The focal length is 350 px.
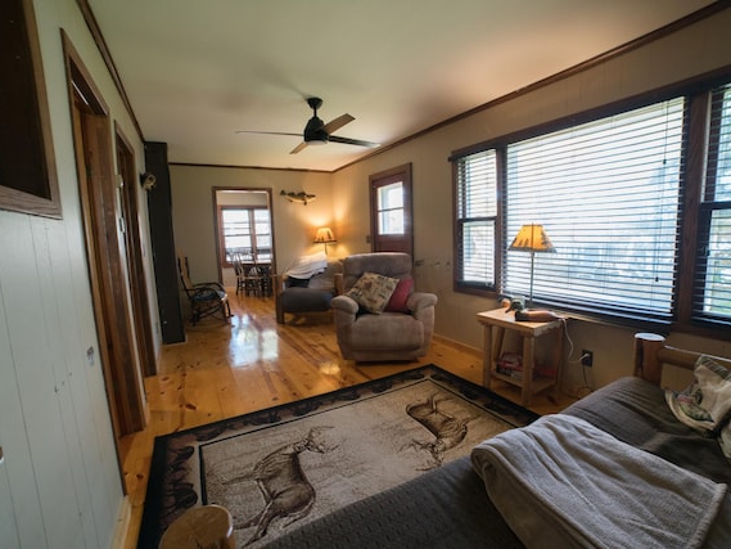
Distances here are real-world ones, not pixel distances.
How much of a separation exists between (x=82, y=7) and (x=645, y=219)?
3372 millimetres

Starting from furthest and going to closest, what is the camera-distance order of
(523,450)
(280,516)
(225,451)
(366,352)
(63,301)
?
1. (366,352)
2. (225,451)
3. (280,516)
4. (63,301)
5. (523,450)

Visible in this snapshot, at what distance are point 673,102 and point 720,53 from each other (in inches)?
10.7

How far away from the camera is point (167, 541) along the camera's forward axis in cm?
58

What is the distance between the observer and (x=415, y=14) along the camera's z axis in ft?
6.13

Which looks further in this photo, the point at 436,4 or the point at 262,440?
the point at 262,440

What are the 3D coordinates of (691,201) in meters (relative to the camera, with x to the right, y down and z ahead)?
(1.90, -0.43, 1.98)

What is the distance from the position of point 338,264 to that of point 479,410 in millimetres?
3228

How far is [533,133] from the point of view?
2.77 m

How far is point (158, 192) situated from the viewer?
4076 millimetres

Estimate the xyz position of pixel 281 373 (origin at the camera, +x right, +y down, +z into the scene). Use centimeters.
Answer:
(-75, 90, 316)

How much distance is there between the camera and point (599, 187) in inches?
96.0

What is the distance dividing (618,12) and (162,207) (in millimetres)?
4394

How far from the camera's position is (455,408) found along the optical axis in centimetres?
245

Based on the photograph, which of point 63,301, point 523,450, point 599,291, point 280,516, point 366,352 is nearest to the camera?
point 523,450

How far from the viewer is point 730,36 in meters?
1.79

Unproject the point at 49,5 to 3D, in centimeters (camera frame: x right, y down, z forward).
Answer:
(-115, -98, 128)

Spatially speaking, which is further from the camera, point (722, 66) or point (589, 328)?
point (589, 328)

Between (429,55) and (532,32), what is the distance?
0.62 m

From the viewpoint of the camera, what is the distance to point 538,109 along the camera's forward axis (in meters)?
2.75

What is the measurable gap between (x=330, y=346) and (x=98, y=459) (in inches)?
102

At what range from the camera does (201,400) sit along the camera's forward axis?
8.85ft

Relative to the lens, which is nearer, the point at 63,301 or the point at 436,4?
the point at 63,301
